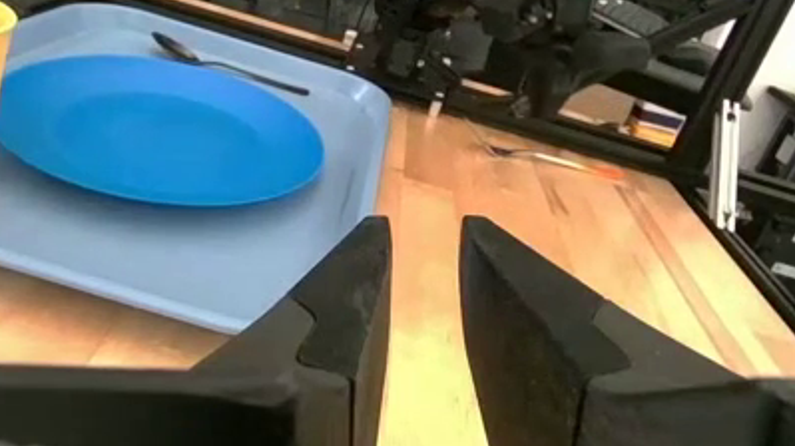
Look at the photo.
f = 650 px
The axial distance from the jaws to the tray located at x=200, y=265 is 0.241 metres.
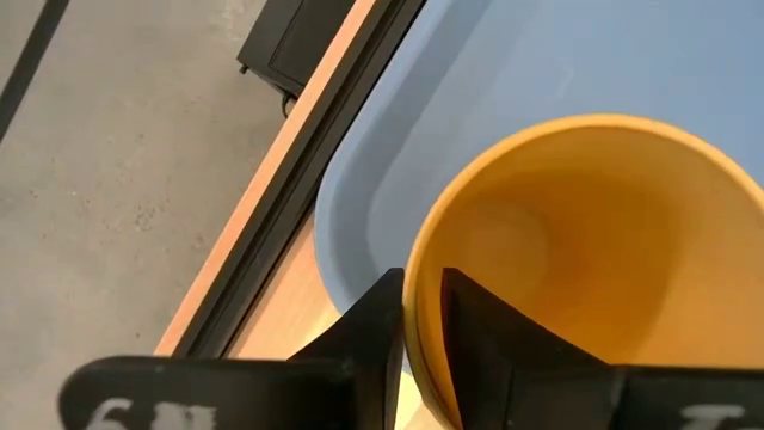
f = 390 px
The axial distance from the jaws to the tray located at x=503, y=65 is 0.103 metres.
